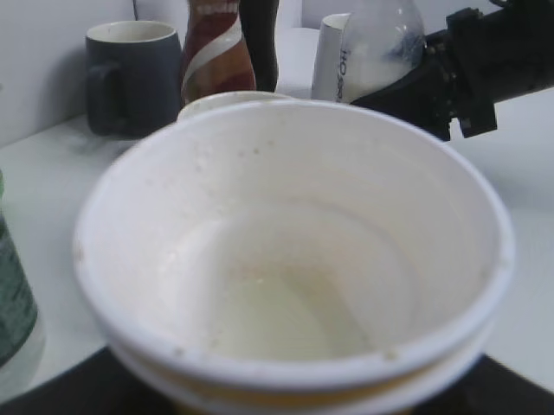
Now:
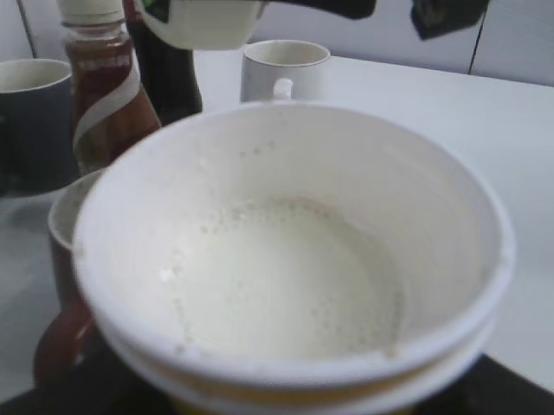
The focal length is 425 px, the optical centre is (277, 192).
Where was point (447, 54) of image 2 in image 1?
hidden
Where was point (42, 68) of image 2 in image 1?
[149, 27]
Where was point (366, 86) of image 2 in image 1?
hidden
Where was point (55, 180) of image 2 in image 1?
[154, 125]
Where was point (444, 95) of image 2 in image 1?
hidden
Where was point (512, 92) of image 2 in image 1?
out of view
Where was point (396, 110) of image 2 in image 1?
hidden
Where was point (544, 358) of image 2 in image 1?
out of view
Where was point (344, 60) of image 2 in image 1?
hidden
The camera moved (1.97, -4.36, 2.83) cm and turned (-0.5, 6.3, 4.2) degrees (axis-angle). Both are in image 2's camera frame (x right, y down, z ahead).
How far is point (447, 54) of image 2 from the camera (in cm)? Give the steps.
Match in image 1: hidden, so can't triangulate
Depth ≈ 68.6 cm
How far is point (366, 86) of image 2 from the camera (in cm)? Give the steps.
Match in image 1: hidden, so can't triangulate
Depth ≈ 58.8 cm
